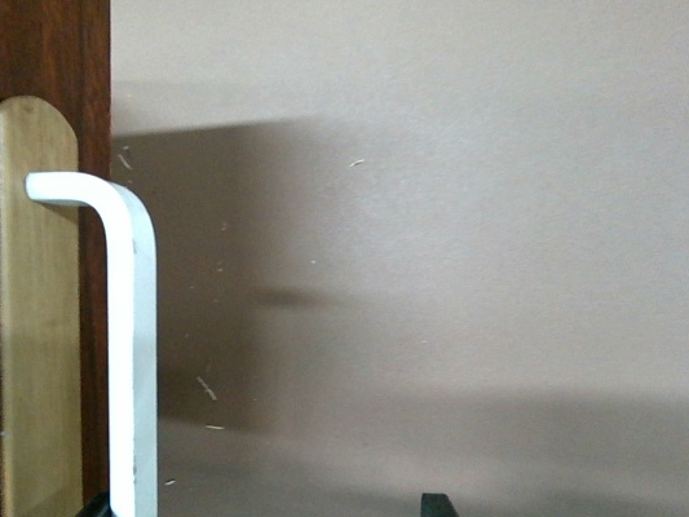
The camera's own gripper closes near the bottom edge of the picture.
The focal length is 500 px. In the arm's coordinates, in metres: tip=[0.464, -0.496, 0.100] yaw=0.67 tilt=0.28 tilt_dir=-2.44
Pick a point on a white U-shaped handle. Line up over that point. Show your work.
White U-shaped handle: at (128, 229)
Spot straight below the gripper: (344, 412)
Offset right in the image ≈ -0.024 m
Offset up in the image ≈ 0.088 m
Image right, in the arm's axes = (cos(yaw), sin(yaw)) = (cos(0.67), sin(0.67)) = (0.784, 0.621)
Image up, in the arm's axes = (-sin(yaw), cos(yaw)) = (-0.621, 0.784)
Move = offset right × image right + offset up × image up = -0.024 × (0.784, 0.621) + 0.088 × (-0.621, 0.784) = (-0.073, 0.054) m
Goal = tip + move = (0.464, -0.496) + (-0.073, 0.054) = (0.391, -0.442) m
Length of the move = √((-0.073)² + 0.054²) = 0.091 m
Lined up before moving (within 0.02 m)? 0.091 ≥ 0.02, so no
